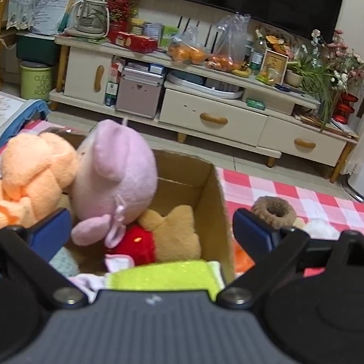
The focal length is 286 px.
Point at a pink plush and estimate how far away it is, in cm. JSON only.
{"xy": [117, 179], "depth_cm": 22.8}
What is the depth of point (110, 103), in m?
1.438
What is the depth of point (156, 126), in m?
1.432
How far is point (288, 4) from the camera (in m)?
1.290
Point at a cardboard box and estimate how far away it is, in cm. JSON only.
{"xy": [216, 199], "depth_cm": 28.0}
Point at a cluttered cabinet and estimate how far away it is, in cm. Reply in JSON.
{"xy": [212, 114], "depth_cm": 136.0}
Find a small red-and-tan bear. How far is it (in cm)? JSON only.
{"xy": [155, 240], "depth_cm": 25.8}
